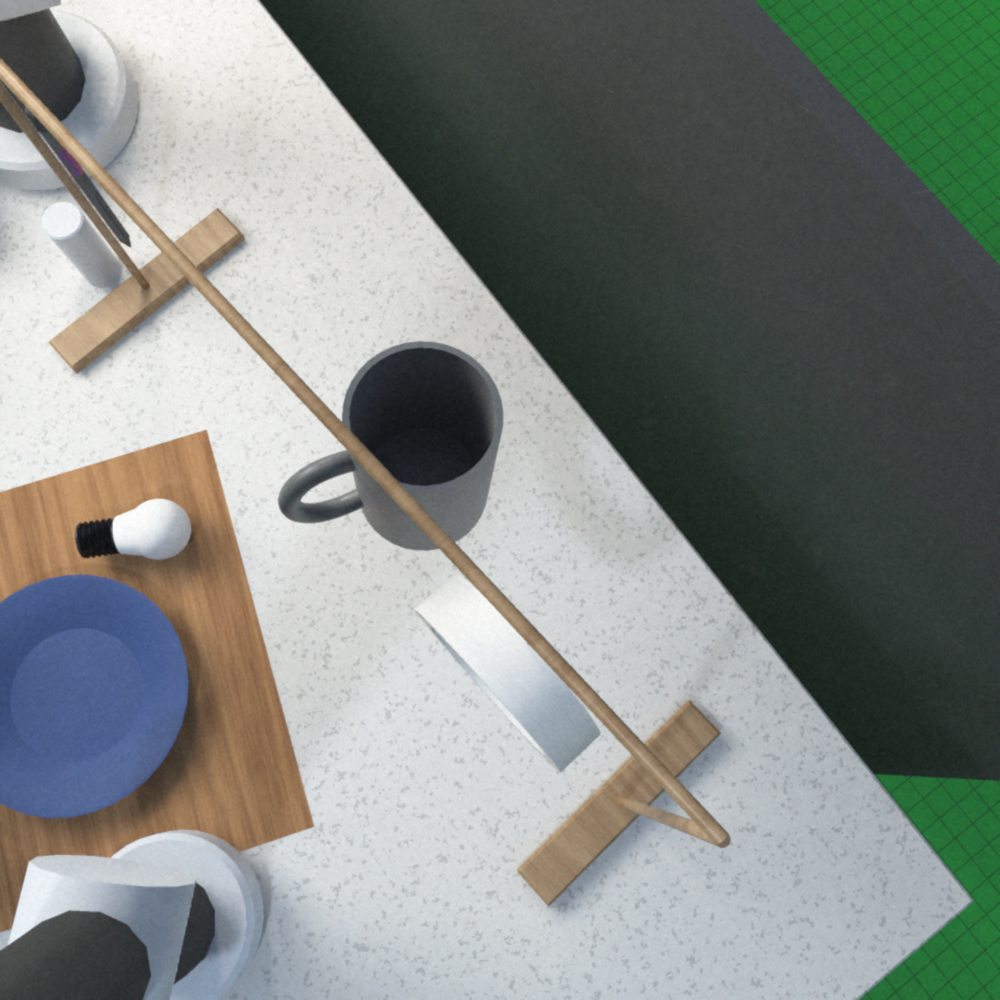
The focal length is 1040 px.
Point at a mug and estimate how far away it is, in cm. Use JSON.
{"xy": [417, 439], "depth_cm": 54.1}
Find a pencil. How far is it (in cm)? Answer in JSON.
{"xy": [82, 181], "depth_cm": 52.2}
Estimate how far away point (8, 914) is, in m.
0.674
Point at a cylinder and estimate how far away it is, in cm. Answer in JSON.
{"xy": [81, 244], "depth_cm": 71.8}
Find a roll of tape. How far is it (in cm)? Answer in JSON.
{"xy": [509, 671], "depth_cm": 41.8}
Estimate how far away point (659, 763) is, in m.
0.381
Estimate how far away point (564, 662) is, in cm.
39.0
